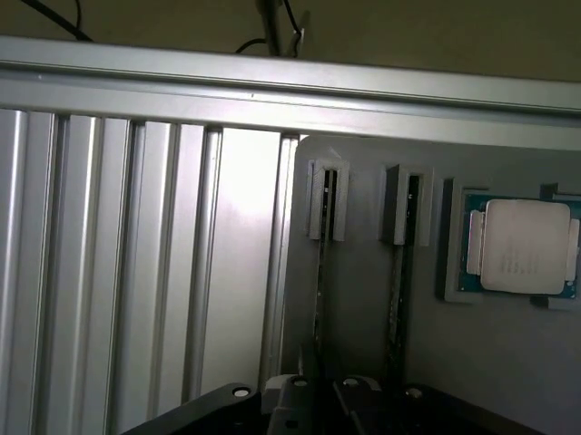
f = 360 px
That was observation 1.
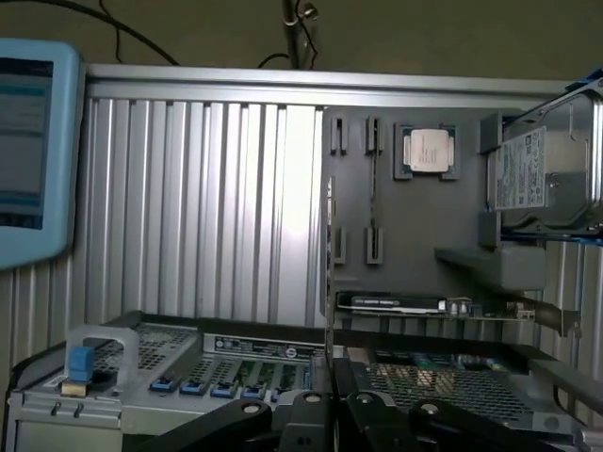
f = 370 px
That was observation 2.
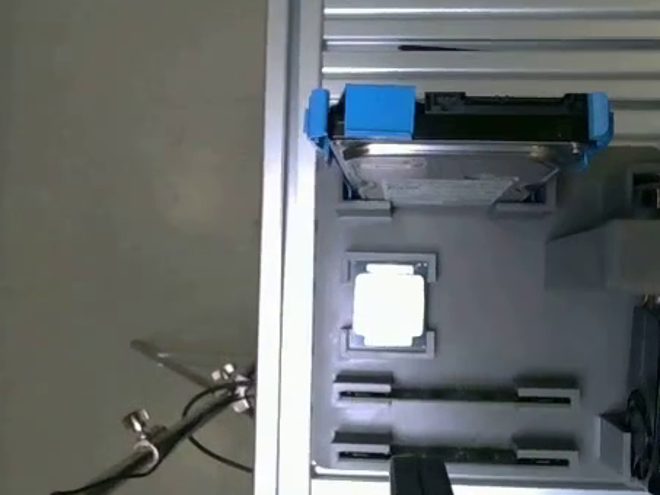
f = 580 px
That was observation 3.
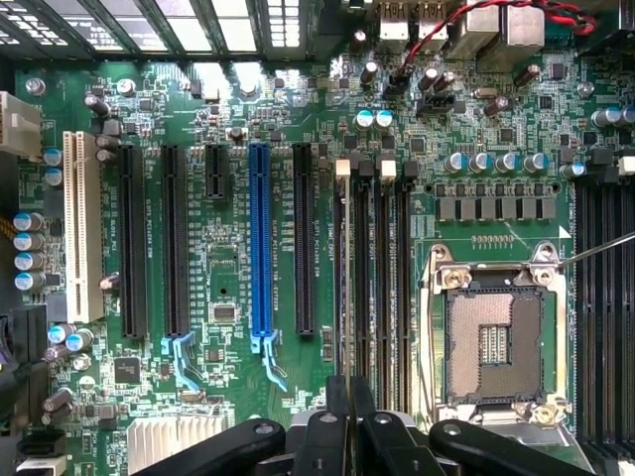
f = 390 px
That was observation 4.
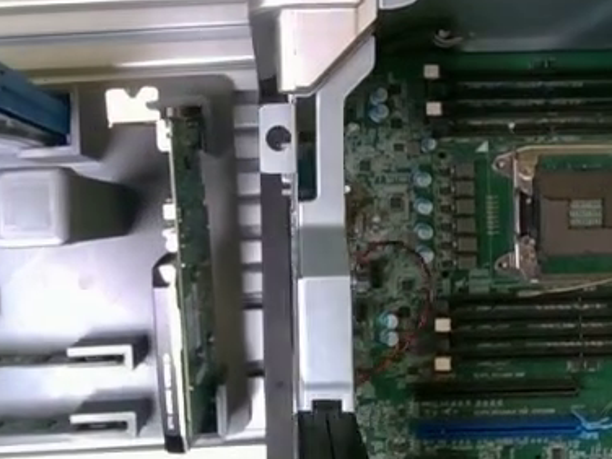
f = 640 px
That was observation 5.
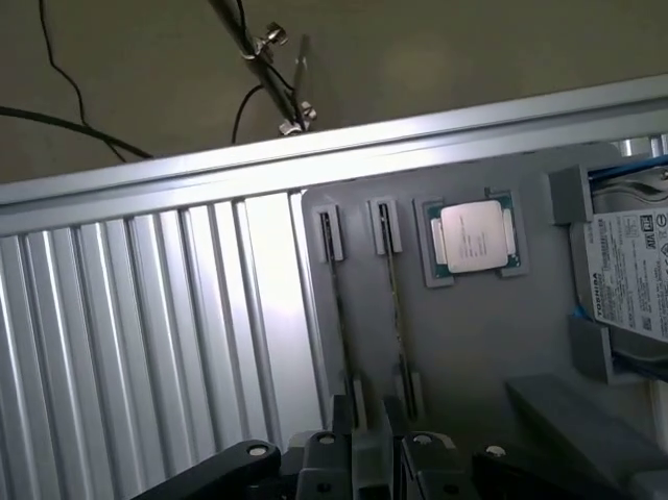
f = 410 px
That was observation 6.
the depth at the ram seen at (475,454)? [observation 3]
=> Maybe 0.340 m.
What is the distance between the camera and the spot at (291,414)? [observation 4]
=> Close to 0.195 m.
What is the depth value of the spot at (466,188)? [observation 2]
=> About 0.373 m from the camera.
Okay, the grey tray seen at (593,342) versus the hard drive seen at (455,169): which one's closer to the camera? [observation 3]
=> The hard drive is closest.
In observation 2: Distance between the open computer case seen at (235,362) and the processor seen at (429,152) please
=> approx 0.274 m
